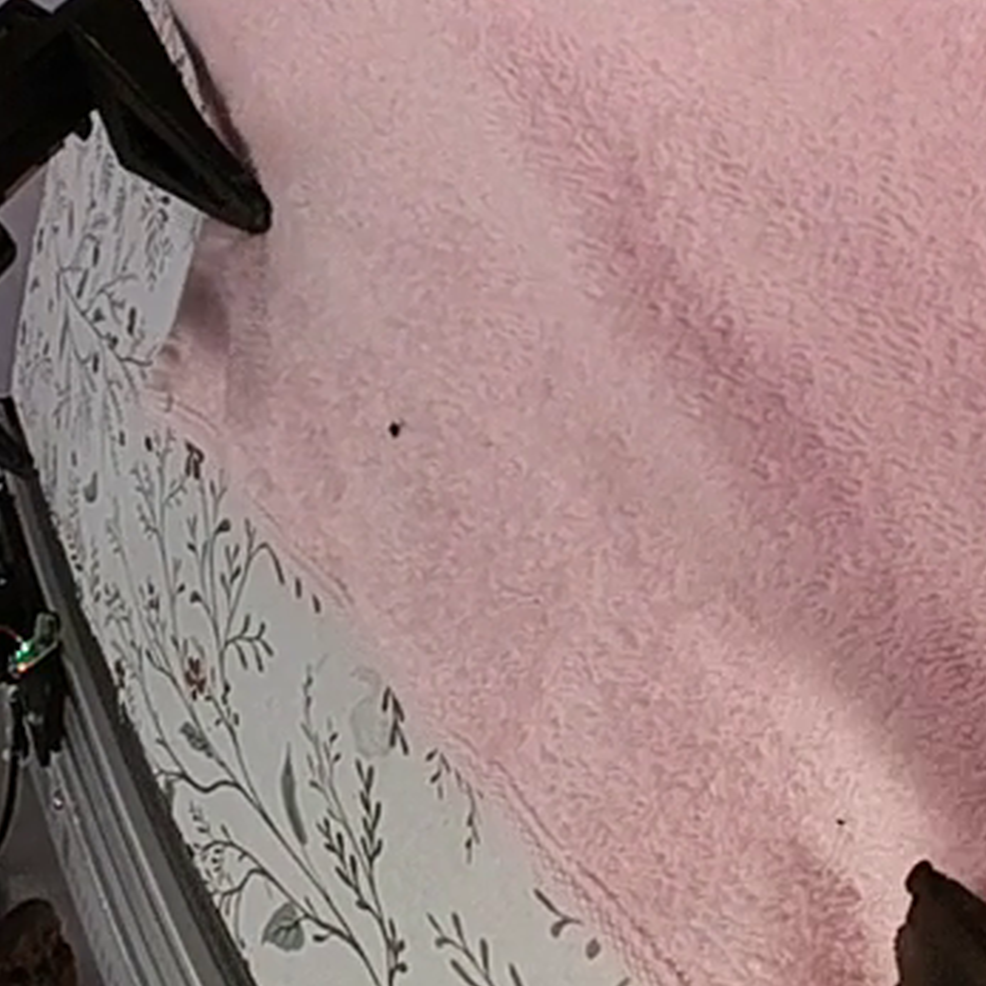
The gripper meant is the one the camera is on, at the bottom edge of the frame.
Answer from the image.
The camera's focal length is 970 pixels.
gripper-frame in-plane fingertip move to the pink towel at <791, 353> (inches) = right: 1.6 / up: 1.9
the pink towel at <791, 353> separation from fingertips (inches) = 3.2
